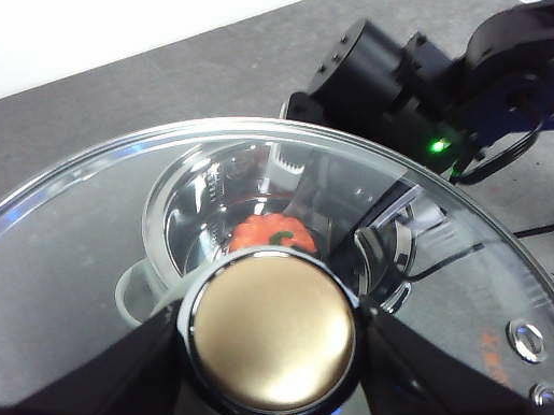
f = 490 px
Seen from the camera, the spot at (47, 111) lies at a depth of 721 mm.
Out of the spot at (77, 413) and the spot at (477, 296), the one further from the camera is the spot at (477, 296).
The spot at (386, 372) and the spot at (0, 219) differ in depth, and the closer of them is the spot at (386, 372).
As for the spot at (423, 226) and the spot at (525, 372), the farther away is the spot at (423, 226).
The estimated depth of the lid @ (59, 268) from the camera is 183 mm.
